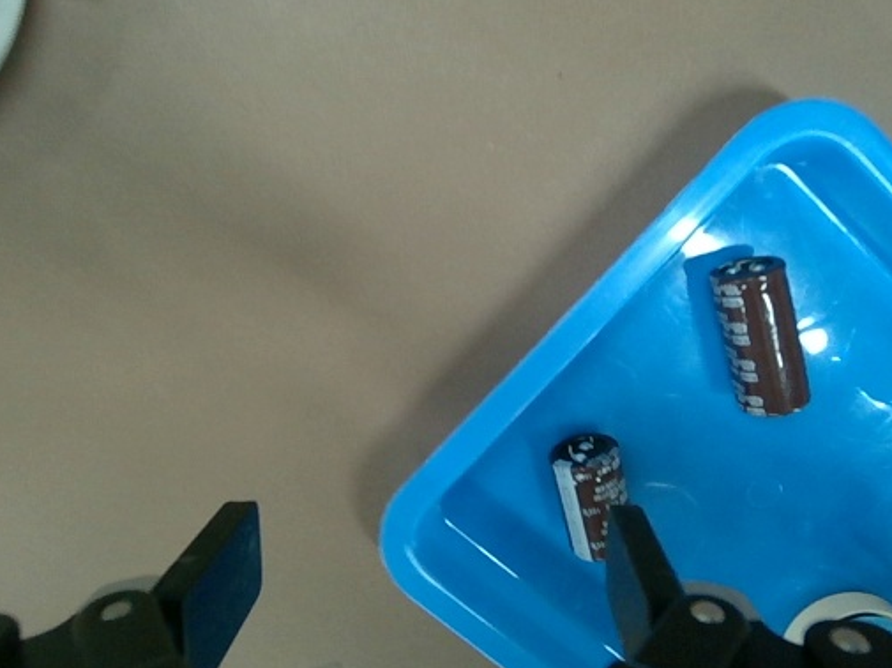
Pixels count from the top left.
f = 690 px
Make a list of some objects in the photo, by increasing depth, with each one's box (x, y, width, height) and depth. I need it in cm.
brown cylindrical capacitor: [710, 256, 99, 159]; 26.8 cm
brown cylindrical capacitor: [551, 433, 76, 127]; 27.9 cm

